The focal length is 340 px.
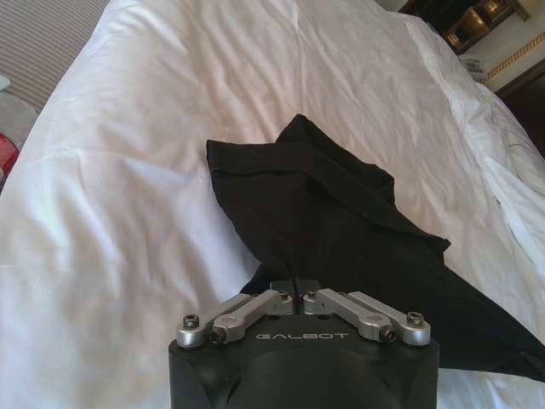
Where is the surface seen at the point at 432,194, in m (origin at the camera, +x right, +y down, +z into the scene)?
(0.366, -0.031, 0.777)

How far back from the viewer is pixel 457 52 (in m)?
2.482

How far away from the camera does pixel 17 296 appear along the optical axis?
0.754 feet

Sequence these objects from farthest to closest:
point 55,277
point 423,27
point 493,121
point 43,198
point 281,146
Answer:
point 423,27, point 493,121, point 281,146, point 43,198, point 55,277

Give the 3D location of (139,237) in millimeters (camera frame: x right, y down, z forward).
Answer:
(-120, 26, 298)

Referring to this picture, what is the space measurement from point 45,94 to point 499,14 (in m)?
2.830

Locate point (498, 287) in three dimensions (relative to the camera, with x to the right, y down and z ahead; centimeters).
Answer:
(48.2, 17.1, 71.7)

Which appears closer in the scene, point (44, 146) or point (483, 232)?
point (44, 146)

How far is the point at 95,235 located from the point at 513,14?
311.8 cm

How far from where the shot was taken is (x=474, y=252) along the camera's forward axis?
2.417 ft

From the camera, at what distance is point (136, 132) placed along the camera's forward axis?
13.57 inches

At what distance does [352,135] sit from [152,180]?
443mm

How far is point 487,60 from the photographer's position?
242.8cm

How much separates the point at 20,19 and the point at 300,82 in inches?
18.26

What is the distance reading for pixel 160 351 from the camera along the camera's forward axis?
0.259m

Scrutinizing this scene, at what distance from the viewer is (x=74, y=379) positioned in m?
0.220

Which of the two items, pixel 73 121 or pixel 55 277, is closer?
pixel 55 277

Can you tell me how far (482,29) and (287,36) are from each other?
2.352 metres

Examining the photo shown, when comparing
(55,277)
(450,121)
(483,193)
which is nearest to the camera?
(55,277)

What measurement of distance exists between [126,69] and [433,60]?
1.478 metres

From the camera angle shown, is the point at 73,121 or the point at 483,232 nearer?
the point at 73,121

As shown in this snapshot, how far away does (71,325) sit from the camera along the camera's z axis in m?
0.235

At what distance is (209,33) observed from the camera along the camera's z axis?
0.528m
